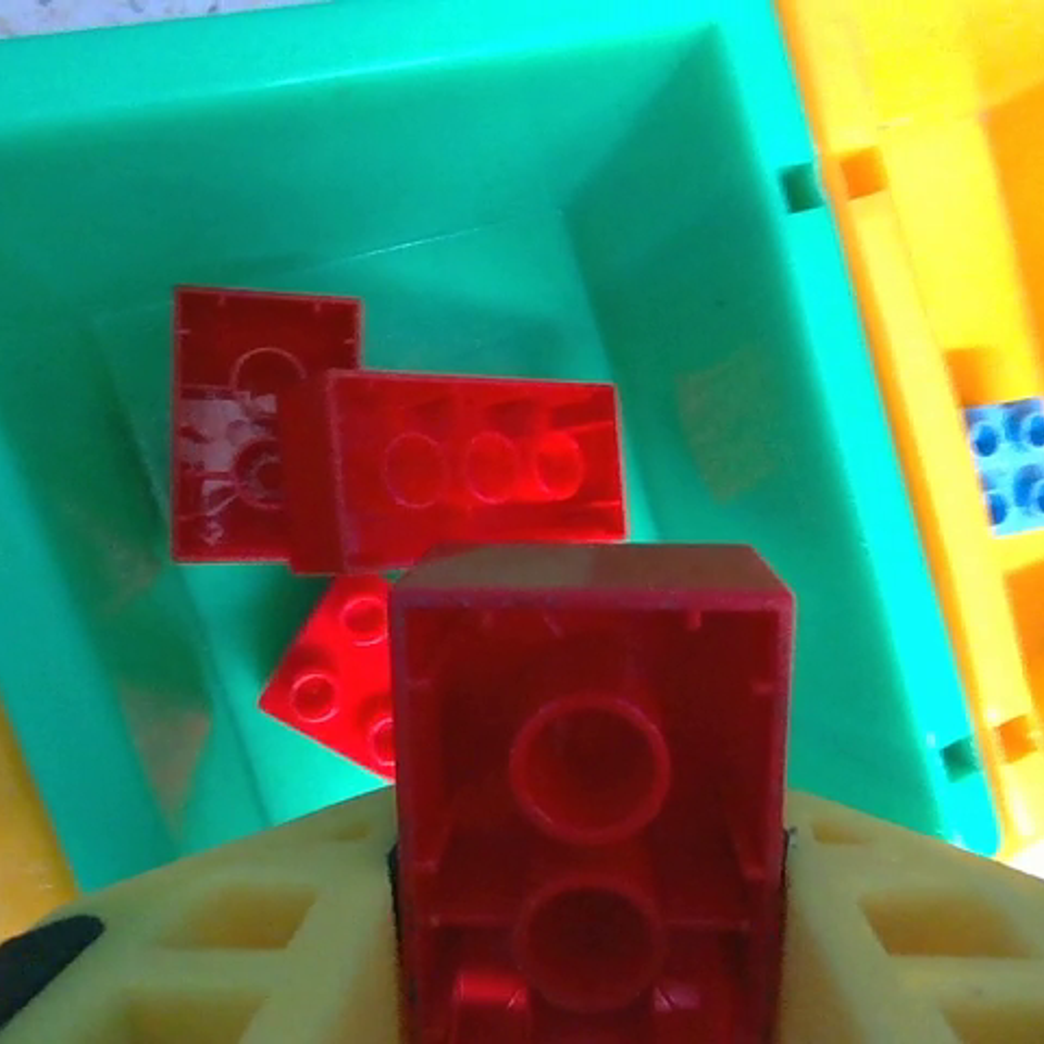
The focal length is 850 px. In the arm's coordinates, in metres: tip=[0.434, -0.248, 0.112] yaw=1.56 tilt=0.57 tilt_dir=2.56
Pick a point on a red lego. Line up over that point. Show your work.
Red lego: at (590, 784)
Spot straight below the gripper: (589, 831)
Gap right in the image ≈ -0.006 m
Gap up in the image ≈ 0.012 m
Image right, in the arm's axes = (cos(yaw), sin(yaw)) = (cos(1.56), sin(1.56)) = (0.011, 1.000)
Image up, in the arm's axes = (-sin(yaw), cos(yaw)) = (-1.000, 0.011)
Move = gap right × image right + gap up × image up = -0.006 × (0.011, 1.000) + 0.012 × (-1.000, 0.011) = (-0.012, -0.006) m
Goal = tip + move = (0.434, -0.248) + (-0.012, -0.006) = (0.422, -0.254) m
Distance to move = √((-0.012)² + (-0.006)²) = 0.013 m
Already lined up (within 0.02 m)? 0.013 < 0.02, so yes
